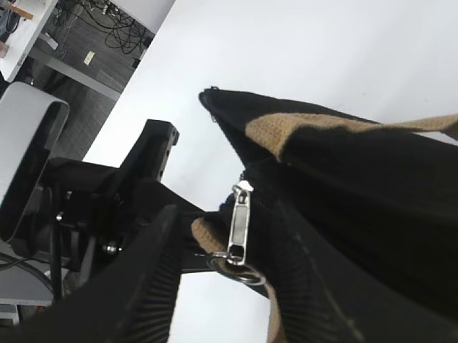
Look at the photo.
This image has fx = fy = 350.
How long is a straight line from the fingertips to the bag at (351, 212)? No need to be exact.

I'd put it at 5cm.

